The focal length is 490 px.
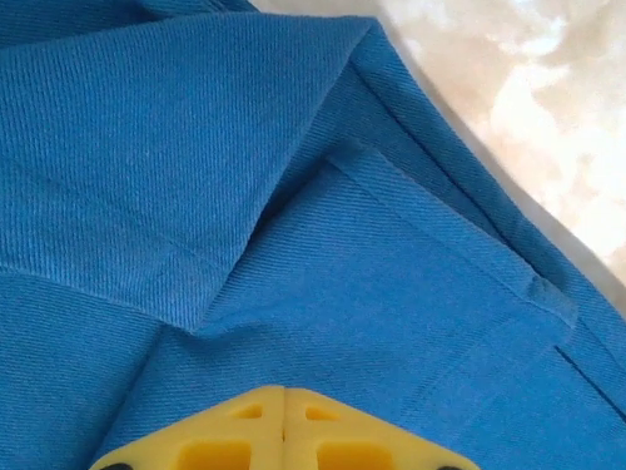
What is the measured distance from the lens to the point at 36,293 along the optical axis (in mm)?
174

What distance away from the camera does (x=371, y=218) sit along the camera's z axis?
0.179 metres

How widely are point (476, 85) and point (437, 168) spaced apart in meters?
0.038

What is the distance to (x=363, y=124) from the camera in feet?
0.631

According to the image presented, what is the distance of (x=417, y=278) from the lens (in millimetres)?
190

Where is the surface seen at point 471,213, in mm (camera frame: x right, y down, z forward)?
(66, -9, 211)

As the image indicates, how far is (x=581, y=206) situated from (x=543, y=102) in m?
0.051

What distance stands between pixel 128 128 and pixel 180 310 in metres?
0.059

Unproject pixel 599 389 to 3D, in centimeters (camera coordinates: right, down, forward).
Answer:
(13.5, 7.3, 23.9)

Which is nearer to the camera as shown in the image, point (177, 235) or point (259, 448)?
point (259, 448)

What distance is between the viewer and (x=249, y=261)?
0.558ft

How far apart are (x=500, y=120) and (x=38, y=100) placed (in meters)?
0.176

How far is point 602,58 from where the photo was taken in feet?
0.712

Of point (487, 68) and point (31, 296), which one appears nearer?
point (31, 296)

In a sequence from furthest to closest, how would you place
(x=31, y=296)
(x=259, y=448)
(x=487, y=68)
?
(x=487, y=68) > (x=31, y=296) > (x=259, y=448)

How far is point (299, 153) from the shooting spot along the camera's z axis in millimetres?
180

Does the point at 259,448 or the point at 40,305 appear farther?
the point at 40,305

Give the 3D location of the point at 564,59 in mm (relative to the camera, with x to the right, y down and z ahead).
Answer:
(106, -74, 213)

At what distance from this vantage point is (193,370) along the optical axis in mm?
177

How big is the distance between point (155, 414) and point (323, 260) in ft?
0.269

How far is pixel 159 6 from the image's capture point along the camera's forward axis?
6.51 inches

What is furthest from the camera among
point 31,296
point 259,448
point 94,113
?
point 31,296
